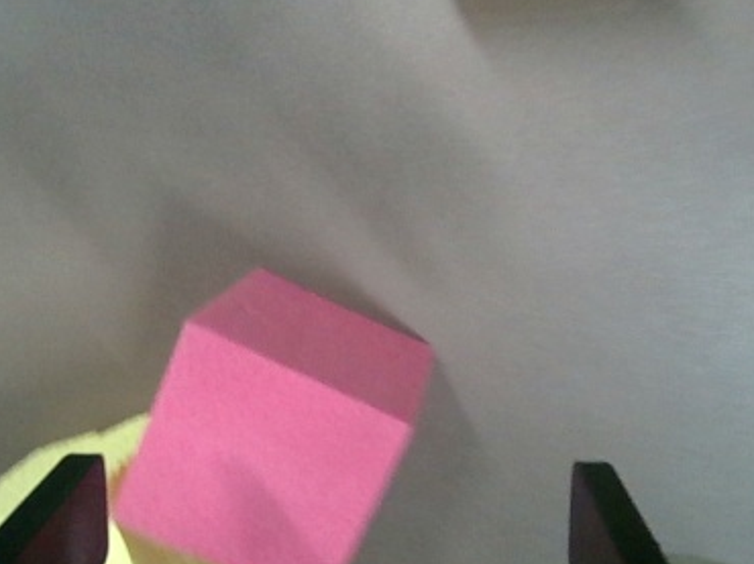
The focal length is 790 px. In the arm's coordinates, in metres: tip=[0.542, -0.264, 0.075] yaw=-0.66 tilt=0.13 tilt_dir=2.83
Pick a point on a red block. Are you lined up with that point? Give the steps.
Red block: pixel (274, 430)
Going straight down, the gripper lands at: (358, 451)
Error right in the image ≈ -0.021 m
Error up in the image ≈ 0.005 m
Image right, in the arm's axes = (cos(yaw), sin(yaw)) = (cos(-0.66), sin(-0.66)) = (0.790, -0.613)
Image up, in the arm's axes = (-sin(yaw), cos(yaw)) = (0.613, 0.790)
Move = error right * image right + error up * image up = -0.021 * (0.790, -0.613) + 0.005 * (0.613, 0.790) = (-0.014, 0.017) m
New position = tip + move = (0.542, -0.264) + (-0.014, 0.017) = (0.528, -0.247) m
Length of the move = sqrt((-0.014)^2 + 0.017^2) = 0.022 m
Lined up (within 0.02 m)? 0.022 >= 0.02, so no
